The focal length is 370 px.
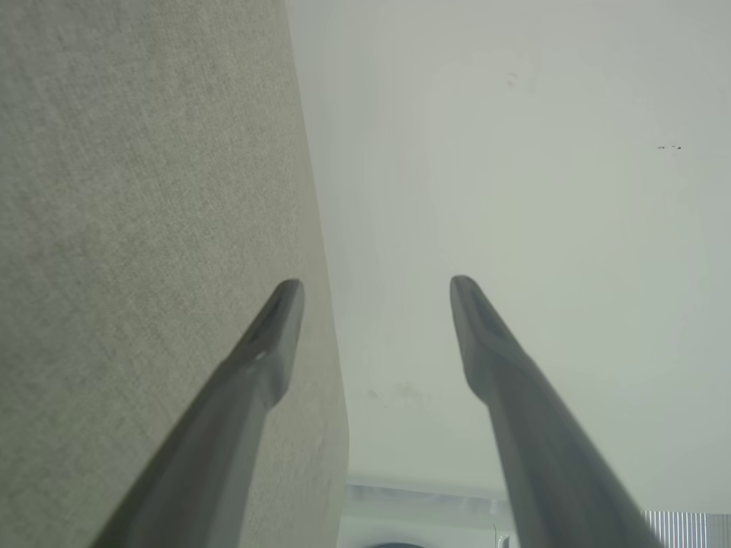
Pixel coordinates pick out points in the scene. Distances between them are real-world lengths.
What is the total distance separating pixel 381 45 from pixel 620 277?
0.586 meters

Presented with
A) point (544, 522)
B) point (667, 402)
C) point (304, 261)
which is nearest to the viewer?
point (544, 522)

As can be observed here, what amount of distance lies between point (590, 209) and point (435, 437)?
2.412ft

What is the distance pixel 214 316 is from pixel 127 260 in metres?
0.065

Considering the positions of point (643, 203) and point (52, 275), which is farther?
point (643, 203)

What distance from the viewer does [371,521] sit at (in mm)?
1194

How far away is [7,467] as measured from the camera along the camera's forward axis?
4.52 inches

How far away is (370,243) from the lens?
70.7 cm

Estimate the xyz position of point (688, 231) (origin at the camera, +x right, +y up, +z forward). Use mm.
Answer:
(561, 73, 592)

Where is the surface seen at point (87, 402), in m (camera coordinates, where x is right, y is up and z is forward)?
(-0.100, -0.046, 0.139)

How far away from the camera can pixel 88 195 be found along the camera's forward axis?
5.22 inches

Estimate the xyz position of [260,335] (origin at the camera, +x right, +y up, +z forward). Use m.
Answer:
(-0.024, -0.014, 0.086)

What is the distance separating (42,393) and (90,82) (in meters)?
0.105

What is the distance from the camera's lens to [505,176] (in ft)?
1.949

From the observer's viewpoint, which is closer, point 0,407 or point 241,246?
point 0,407

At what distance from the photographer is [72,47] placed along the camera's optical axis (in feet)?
0.397

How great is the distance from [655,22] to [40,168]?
65.9 cm

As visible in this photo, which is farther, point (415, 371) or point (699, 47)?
point (415, 371)

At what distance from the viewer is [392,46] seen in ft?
1.687

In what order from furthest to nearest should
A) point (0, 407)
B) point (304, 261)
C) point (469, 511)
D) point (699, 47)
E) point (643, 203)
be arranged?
1. point (469, 511)
2. point (643, 203)
3. point (699, 47)
4. point (304, 261)
5. point (0, 407)

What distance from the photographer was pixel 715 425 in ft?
2.751

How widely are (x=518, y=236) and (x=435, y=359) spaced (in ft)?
1.170

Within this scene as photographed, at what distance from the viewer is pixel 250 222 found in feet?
0.802
